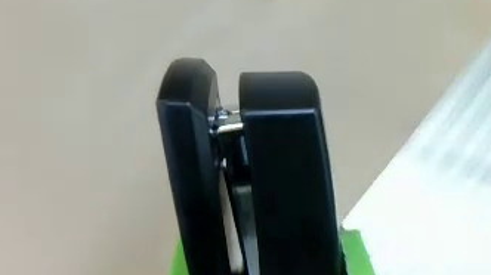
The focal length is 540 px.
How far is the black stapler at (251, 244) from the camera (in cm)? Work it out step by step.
Physical size ~ 3.7 cm
Endpoints: (185, 255), (337, 232)
Size in the image = sqrt((337 - 185)**2 + (255 - 232)**2) = 154 px
Distance = focal length * physical size / size in the image = 540 * 3.7 / 154 = 13.0 cm
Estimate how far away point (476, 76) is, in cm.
62.5
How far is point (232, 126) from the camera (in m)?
0.122
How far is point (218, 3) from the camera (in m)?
0.440
